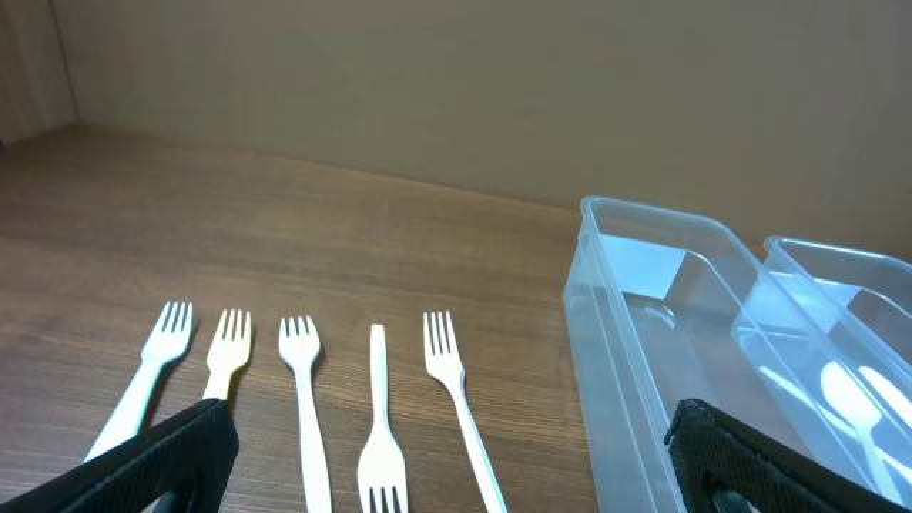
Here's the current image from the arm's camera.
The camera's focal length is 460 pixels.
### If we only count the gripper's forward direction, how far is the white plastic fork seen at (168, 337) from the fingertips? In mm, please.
190 mm

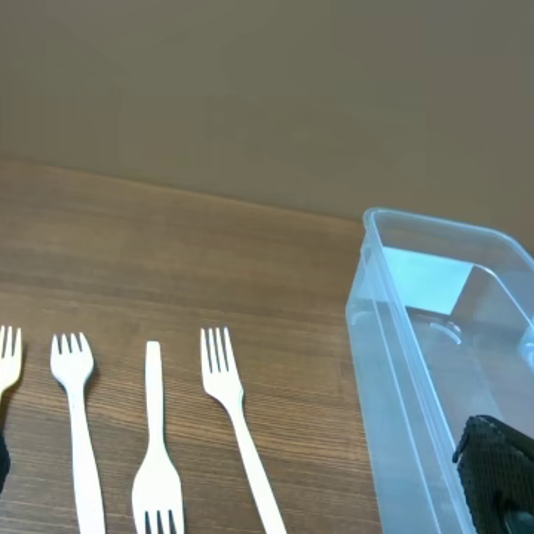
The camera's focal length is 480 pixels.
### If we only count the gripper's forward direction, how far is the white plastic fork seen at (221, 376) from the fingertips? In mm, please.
209 mm

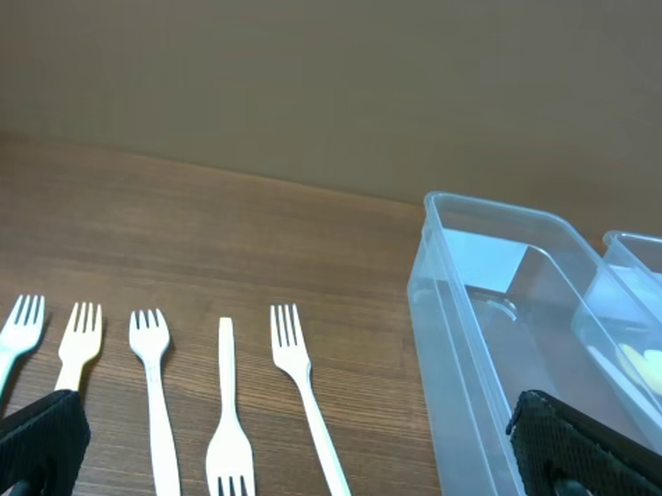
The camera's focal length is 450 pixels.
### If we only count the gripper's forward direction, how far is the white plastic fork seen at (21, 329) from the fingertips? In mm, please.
191 mm

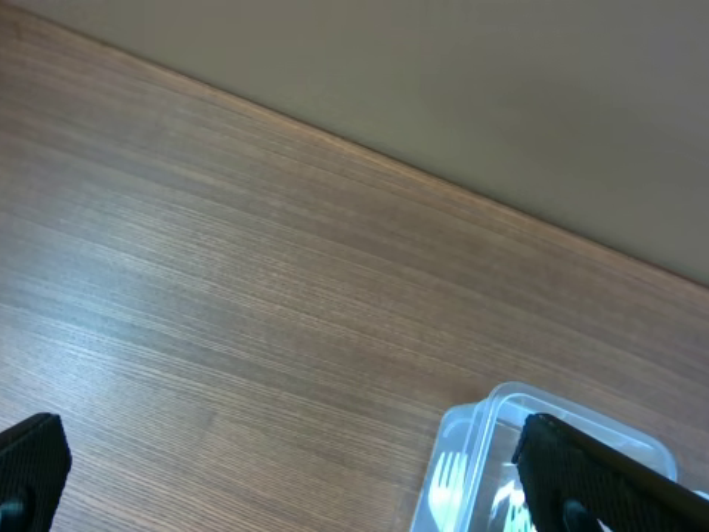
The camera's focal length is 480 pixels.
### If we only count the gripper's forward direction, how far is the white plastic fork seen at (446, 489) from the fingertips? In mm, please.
198 mm

